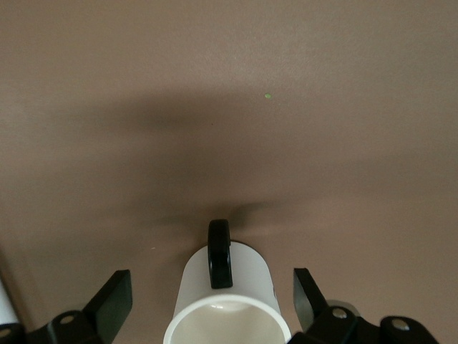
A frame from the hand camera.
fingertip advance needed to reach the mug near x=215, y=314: 10.9 centimeters
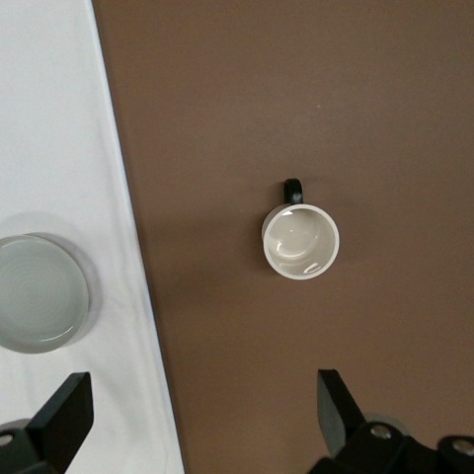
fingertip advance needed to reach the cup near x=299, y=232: 39.3 centimeters
